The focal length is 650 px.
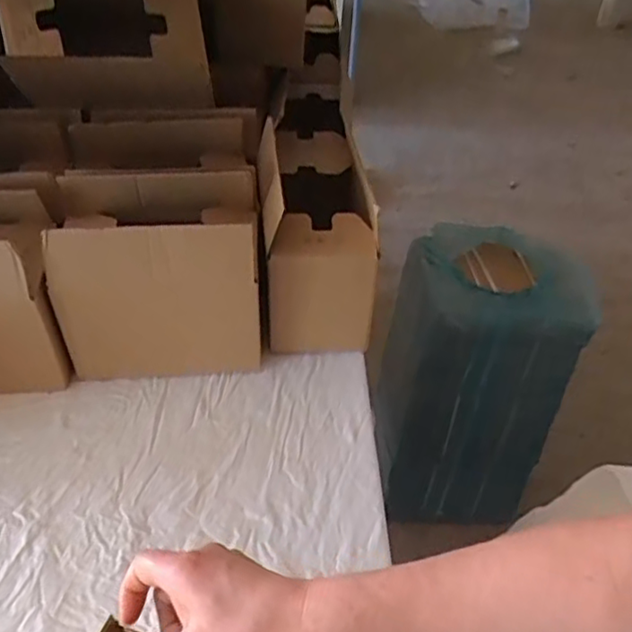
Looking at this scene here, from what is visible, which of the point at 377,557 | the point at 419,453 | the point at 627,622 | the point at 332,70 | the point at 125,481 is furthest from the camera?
the point at 419,453

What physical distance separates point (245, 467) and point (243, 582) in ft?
1.149

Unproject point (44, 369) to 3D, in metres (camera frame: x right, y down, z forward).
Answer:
(-0.327, 0.065, 0.783)

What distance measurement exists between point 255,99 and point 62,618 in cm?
82.2

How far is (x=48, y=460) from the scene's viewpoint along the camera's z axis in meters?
0.743

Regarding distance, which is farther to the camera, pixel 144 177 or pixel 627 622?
pixel 144 177

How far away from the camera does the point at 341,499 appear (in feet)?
2.337

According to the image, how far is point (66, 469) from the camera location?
73.6 centimetres

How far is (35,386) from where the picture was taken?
2.635ft

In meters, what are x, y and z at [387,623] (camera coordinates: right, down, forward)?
(0.040, 0.170, 0.359)

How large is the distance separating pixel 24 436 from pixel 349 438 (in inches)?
15.12

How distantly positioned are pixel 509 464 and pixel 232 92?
92.1 centimetres

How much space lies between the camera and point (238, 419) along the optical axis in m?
0.792

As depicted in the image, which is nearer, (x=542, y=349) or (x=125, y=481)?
(x=125, y=481)

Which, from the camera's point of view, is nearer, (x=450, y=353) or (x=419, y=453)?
(x=450, y=353)

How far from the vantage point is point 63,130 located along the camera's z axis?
0.867 m

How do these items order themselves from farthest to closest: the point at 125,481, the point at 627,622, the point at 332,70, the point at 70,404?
the point at 332,70
the point at 70,404
the point at 125,481
the point at 627,622

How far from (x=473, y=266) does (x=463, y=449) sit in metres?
0.381

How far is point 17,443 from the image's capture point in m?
0.760

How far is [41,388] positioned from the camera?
804mm

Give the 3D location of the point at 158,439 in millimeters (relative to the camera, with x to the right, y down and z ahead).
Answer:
(-186, 146, 769)

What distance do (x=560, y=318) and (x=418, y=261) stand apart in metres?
0.305

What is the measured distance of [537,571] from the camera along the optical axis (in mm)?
352
